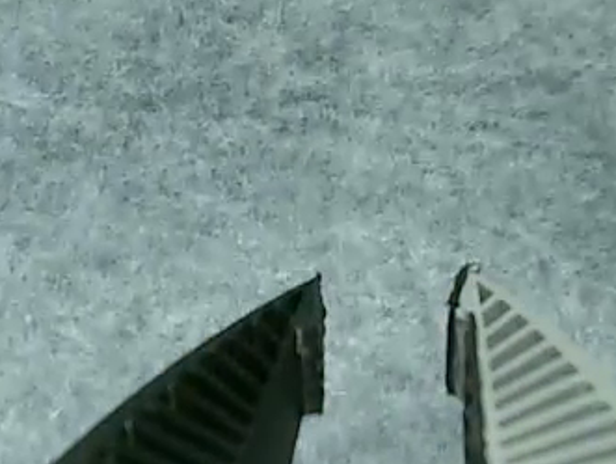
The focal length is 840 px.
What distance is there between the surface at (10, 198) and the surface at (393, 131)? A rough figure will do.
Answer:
76mm
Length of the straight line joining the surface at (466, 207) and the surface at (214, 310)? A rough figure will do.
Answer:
53mm
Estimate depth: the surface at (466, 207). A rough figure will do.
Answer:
161mm
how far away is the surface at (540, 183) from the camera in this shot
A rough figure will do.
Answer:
159mm
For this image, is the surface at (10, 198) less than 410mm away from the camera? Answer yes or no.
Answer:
yes
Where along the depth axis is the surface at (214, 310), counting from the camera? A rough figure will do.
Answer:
166mm
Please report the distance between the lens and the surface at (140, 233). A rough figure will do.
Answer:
165mm
